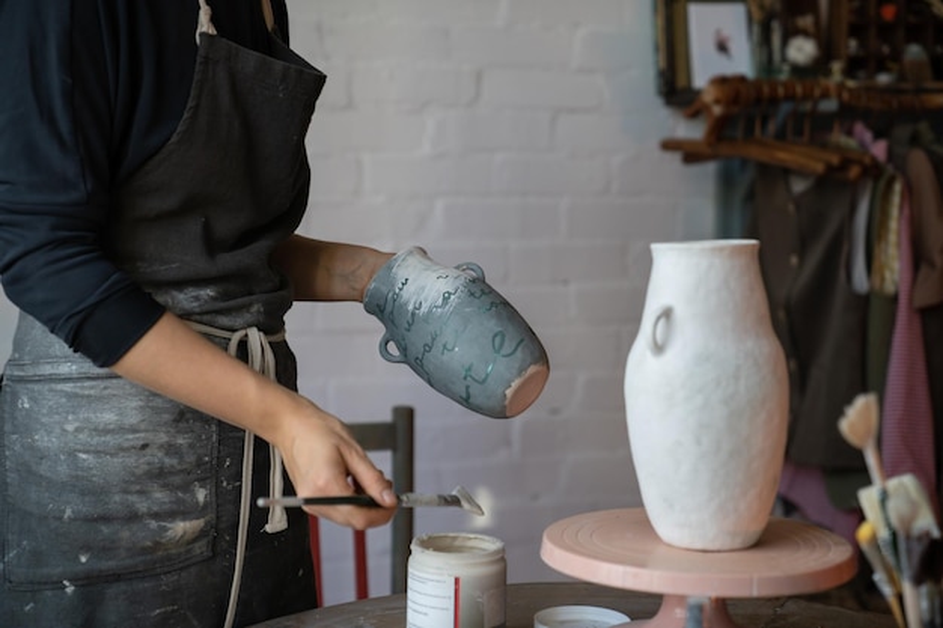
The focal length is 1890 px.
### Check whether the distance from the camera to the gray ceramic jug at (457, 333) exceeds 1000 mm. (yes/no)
Yes

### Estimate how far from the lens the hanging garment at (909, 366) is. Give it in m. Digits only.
3.345

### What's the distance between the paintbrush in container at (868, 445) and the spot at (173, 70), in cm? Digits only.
90.3

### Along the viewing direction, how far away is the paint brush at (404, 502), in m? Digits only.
1.882

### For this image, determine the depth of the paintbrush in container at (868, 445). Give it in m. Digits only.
1.532

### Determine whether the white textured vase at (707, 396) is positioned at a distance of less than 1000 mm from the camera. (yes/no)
No

